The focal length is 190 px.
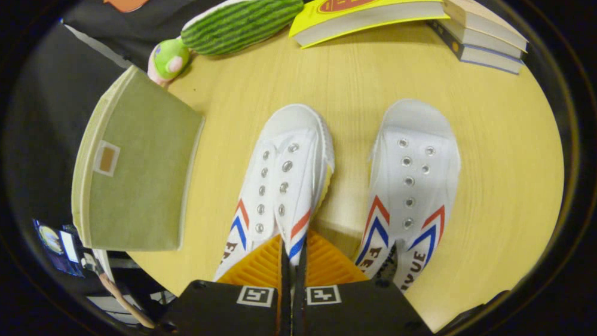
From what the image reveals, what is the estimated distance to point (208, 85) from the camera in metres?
0.334

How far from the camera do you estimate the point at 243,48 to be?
0.345 m

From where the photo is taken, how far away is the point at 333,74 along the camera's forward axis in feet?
0.815

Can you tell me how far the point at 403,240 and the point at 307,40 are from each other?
1.158ft

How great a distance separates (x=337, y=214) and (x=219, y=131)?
0.221 metres

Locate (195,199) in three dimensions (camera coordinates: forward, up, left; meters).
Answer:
(0.256, -0.057, 0.153)

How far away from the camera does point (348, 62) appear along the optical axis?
0.809 ft

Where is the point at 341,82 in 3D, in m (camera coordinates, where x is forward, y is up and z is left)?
(0.240, 0.137, -0.061)

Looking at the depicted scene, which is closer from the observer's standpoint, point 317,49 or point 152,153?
point 152,153

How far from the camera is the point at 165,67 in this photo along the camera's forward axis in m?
0.341

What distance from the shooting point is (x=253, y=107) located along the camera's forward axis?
0.272m

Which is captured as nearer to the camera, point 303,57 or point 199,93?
point 303,57

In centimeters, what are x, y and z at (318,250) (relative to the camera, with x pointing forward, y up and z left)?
(11.3, -6.2, -1.3)

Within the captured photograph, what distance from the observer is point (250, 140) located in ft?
0.837

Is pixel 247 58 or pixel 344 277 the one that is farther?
pixel 247 58

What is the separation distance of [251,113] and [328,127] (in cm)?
11.9

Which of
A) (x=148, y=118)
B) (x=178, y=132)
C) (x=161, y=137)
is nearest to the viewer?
(x=148, y=118)

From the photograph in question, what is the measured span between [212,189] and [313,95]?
205mm

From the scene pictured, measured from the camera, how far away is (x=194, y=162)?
0.910ft

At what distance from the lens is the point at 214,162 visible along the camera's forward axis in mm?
263

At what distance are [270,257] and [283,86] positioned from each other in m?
0.264

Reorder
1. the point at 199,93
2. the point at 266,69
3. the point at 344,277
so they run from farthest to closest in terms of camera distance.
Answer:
the point at 199,93
the point at 266,69
the point at 344,277

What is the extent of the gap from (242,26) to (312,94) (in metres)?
0.222
